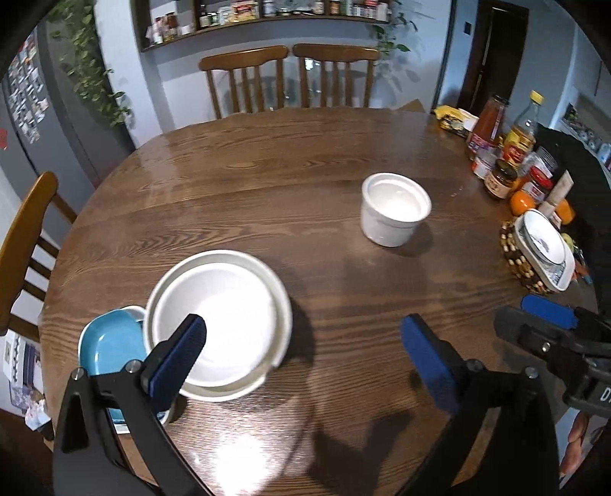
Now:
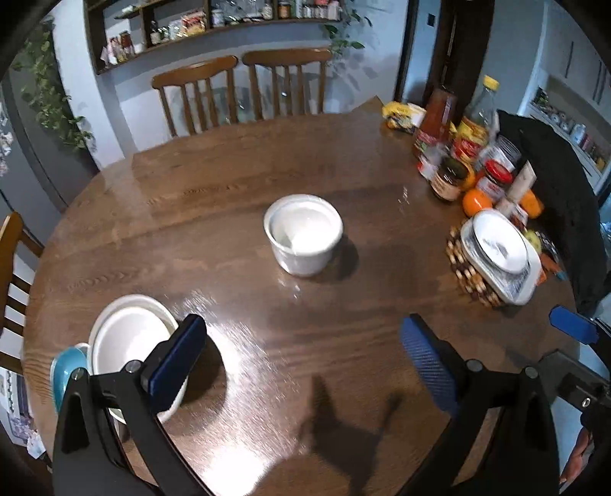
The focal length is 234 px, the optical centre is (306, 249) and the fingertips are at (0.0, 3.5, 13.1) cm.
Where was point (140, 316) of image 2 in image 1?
[220, 274]
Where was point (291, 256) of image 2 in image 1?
[386, 224]
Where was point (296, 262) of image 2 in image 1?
[387, 231]
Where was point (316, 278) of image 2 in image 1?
[397, 250]
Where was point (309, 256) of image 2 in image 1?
[403, 225]
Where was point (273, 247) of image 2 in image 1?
[365, 215]
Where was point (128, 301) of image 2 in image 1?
[205, 258]
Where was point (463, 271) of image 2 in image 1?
[514, 259]
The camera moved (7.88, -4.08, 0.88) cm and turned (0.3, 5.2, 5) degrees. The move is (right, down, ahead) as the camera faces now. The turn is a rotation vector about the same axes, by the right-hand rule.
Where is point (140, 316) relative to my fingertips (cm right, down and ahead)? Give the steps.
Match in image 1: (220, 274)
Lens distortion: too large to triangulate
Estimated depth ≈ 19.4 cm
Right of the camera ≈ -17.5 cm
Down from the camera ≈ 7.1 cm
From the fingertips = (right, down, depth) - fingertips = (-17.5, 7.1, 19.4) - (0.0, 3.5, 13.1) = (-17.5, 3.6, 6.3) cm
Would the fingertips close on that exact spot? no
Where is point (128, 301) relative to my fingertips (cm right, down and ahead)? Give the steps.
Match in image 1: (205, 258)
Lens distortion: too large to triangulate
Estimated depth ≈ 19.6 cm
Right of the camera ≈ -19.3 cm
Down from the camera ≈ 5.7 cm
From the fingertips = (right, down, depth) - fingertips = (-19.3, 5.7, 19.6) - (0.0, 3.5, 13.1) = (-19.3, 2.2, 6.5) cm
Would the fingertips close on that exact spot? no
